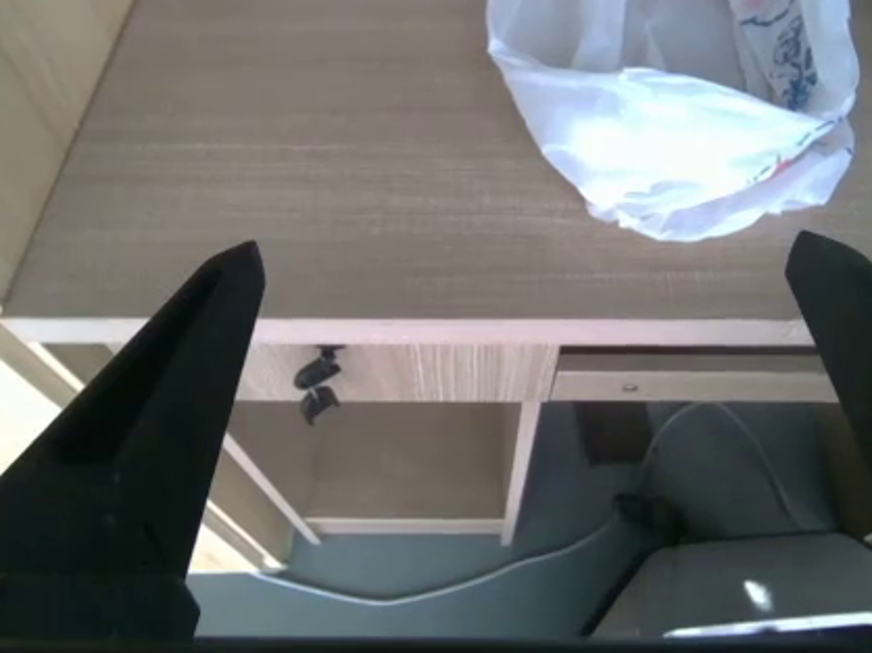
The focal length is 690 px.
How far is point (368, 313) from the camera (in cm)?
37.7
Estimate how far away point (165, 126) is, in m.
0.45
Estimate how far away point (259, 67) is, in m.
0.49
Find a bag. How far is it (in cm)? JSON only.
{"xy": [670, 44], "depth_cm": 48.9}
